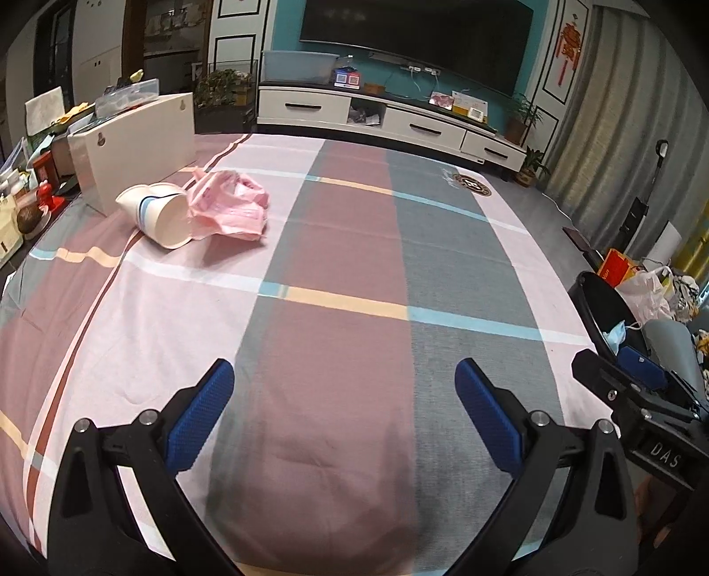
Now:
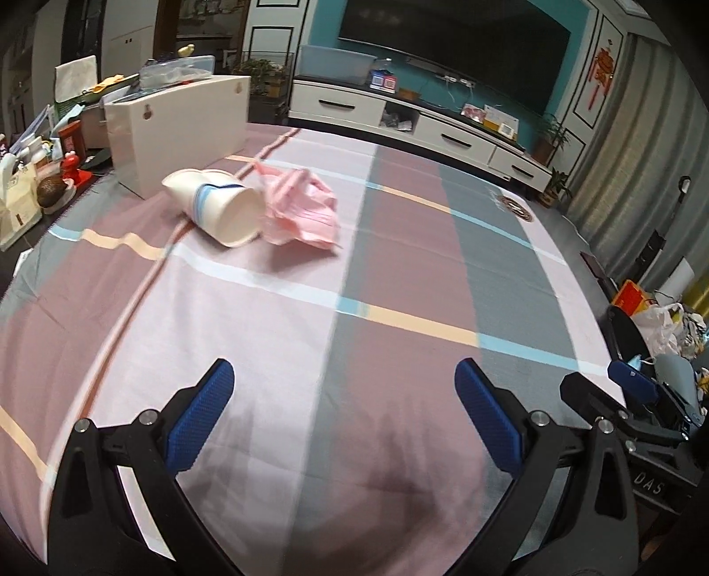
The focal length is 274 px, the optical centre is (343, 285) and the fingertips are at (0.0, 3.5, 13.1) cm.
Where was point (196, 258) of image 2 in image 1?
[144, 262]
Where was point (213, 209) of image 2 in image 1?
[152, 217]
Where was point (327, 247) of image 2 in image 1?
[254, 239]
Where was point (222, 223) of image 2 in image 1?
[160, 229]
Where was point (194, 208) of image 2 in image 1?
[139, 218]
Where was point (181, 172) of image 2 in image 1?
[131, 188]
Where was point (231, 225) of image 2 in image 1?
[169, 229]
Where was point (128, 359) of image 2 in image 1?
[87, 348]
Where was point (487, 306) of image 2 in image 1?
[424, 280]
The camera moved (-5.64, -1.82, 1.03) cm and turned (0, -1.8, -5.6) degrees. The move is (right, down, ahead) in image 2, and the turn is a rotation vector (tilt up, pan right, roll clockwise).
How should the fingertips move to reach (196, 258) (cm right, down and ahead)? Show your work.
In image 1: (144, 262)
Lens distortion: too large to triangulate
Estimated depth: about 20.4 cm
Right of the camera: about -12.2 cm
Down from the camera: about -2.2 cm
Offset = (right, down, depth) - fingertips = (-12.2, -2.2, 20.4) - (0.0, 3.5, 13.1) = (-12.2, -5.7, 7.3) cm
Between the fingers? no
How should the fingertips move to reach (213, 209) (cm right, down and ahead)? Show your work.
In image 1: (152, 217)
Lens distortion: too large to triangulate
Estimated depth: about 18.9 cm
Right of the camera: about -10.1 cm
Down from the camera: about -5.9 cm
Offset = (right, down, depth) - fingertips = (-10.1, -5.9, 18.9) - (0.0, 3.5, 13.1) = (-10.1, -9.4, 5.8) cm
Between the fingers? no
